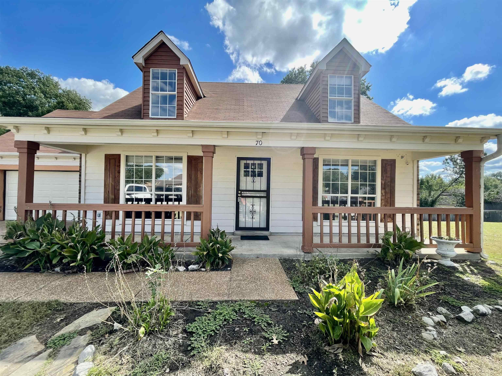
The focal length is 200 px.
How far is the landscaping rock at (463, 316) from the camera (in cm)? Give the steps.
Edges: (455, 316), (471, 321)
Physical size ≈ 19.0 cm
Apparent size = sqrt((471 - 455)^2 + (321 - 316)^2) = 17 px
Depth = focal length * physical size / apparent size = 200 * 19.0 / 17 = 223.5 cm
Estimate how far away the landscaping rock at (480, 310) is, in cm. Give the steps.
Edges: (474, 306), (487, 315)
Physical size ≈ 18.7 cm
Apparent size = sqrt((487 - 474)^2 + (315 - 306)^2) = 16 px
Depth = focal length * physical size / apparent size = 200 * 18.7 / 16 = 233.8 cm
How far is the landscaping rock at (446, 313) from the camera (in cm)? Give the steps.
Edges: (436, 308), (453, 317)
Physical size ≈ 21.9 cm
Apparent size = sqrt((453 - 436)^2 + (317 - 308)^2) = 19 px
Depth = focal length * physical size / apparent size = 200 * 21.9 / 19 = 230.5 cm
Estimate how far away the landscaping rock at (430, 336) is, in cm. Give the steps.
Edges: (421, 336), (436, 335)
Physical size ≈ 14.7 cm
Apparent size = sqrt((436 - 421)^2 + (336 - 335)^2) = 15 px
Depth = focal length * physical size / apparent size = 200 * 14.7 / 15 = 196.0 cm
